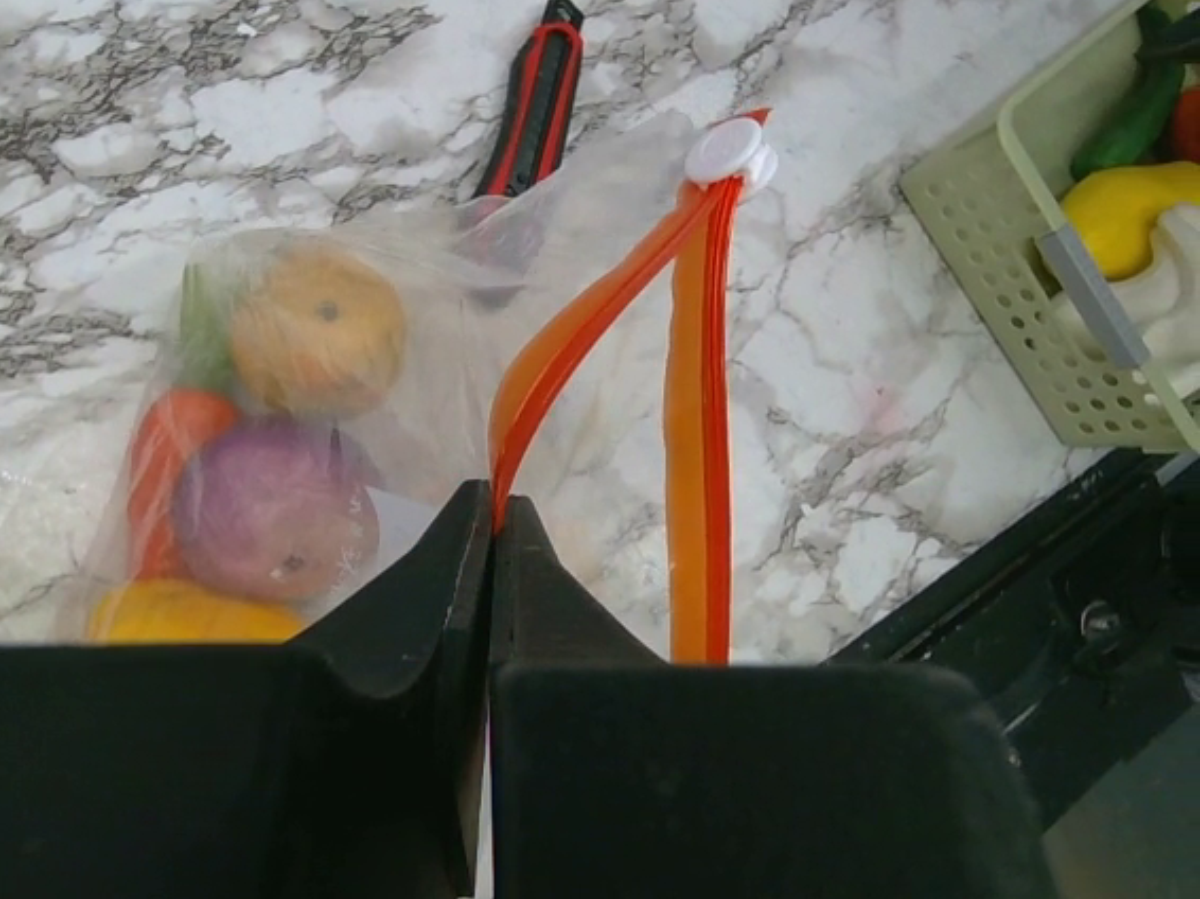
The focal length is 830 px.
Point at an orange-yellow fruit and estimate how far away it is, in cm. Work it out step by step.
Pixel: (321, 331)
Edge pixels: (270, 406), (373, 269)
Size in the image = sqrt((373 - 270)^2 + (406 - 269)^2) = 171 px
Physical size ≈ 7.5 cm
Depth = focal length * physical size / size in the image = 830 * 7.5 / 171 = 36.4 cm
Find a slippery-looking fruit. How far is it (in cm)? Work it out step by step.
Pixel: (289, 497)
Edge pixels: (275, 416), (275, 598)
Size in the image = 598 - 416 = 182 px
Physical size ≈ 7.4 cm
Depth = focal length * physical size / size in the image = 830 * 7.4 / 182 = 33.7 cm
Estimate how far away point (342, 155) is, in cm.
38.1
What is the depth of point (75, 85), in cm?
35.0
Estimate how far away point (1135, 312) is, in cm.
43.7
